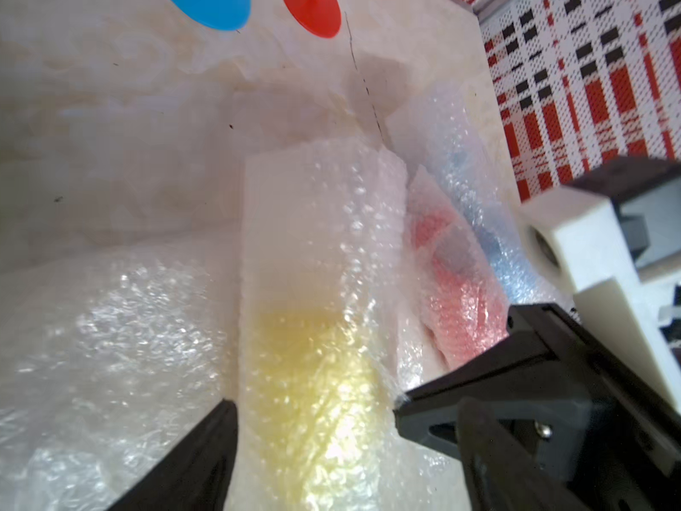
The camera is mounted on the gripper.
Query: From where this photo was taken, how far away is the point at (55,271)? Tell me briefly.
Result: The estimated depth of the point at (55,271) from the camera is 6.4 in.
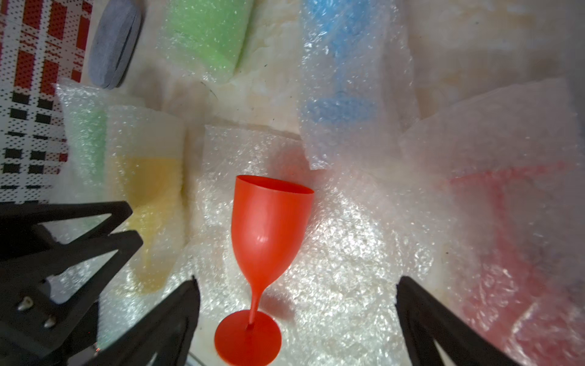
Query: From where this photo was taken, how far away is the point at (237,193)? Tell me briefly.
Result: The estimated depth of the point at (237,193) from the camera is 8.1 in.
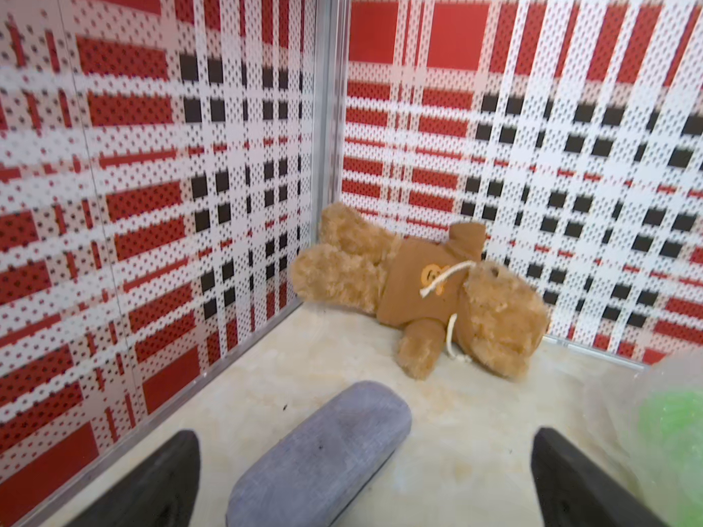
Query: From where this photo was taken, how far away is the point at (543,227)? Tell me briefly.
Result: The estimated depth of the point at (543,227) from the camera is 18.5 in.
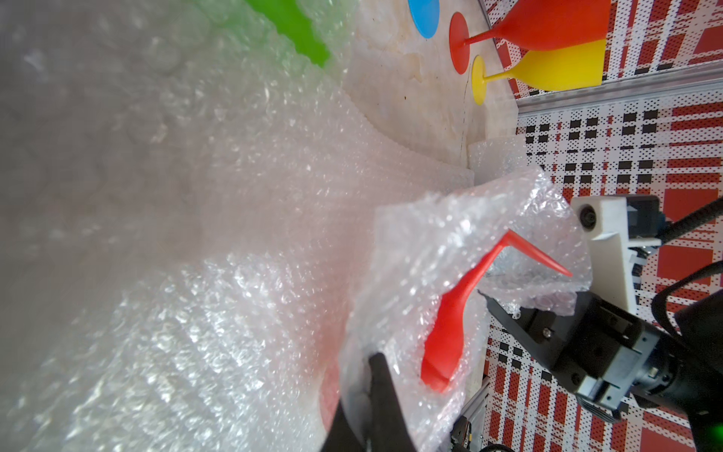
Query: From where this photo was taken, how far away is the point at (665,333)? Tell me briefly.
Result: The estimated depth of the point at (665,333) from the camera is 7.0 in.
